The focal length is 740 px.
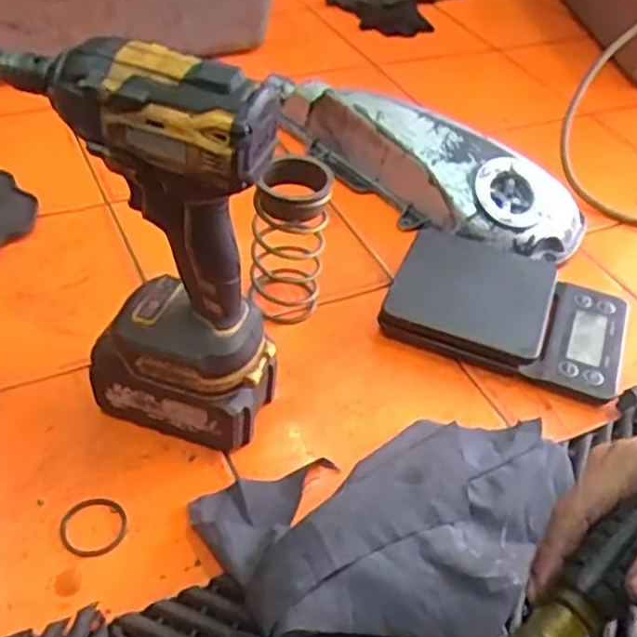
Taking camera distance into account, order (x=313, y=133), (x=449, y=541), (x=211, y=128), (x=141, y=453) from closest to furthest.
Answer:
(x=211, y=128)
(x=449, y=541)
(x=141, y=453)
(x=313, y=133)

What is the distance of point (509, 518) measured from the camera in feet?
1.513

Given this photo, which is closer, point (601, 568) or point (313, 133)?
point (601, 568)

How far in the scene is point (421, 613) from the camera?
15.85 inches

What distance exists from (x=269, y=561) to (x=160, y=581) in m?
0.084

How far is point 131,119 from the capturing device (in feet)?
1.165

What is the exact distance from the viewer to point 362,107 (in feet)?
2.376

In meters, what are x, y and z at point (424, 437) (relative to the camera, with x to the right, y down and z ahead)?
(0.072, 0.081, 0.500)

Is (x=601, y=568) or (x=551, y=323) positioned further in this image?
(x=551, y=323)

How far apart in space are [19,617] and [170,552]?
0.287 ft

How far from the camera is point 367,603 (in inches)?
15.45

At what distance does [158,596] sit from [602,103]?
75.4 centimetres

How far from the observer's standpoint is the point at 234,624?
41.6 cm

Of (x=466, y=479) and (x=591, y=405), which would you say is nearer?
(x=466, y=479)

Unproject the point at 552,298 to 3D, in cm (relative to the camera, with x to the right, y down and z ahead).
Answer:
(19.9, -1.7, 62.1)

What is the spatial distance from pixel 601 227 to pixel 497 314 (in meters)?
0.200

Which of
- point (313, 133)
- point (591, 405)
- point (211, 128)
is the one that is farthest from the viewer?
point (313, 133)

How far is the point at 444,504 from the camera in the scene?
1.468 feet

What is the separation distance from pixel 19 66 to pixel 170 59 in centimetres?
9.1

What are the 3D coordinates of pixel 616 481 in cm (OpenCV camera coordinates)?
(14.9, 8.2, 36.5)

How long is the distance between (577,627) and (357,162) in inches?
20.38

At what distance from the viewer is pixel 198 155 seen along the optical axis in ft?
1.172

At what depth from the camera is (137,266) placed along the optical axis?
24.97 inches
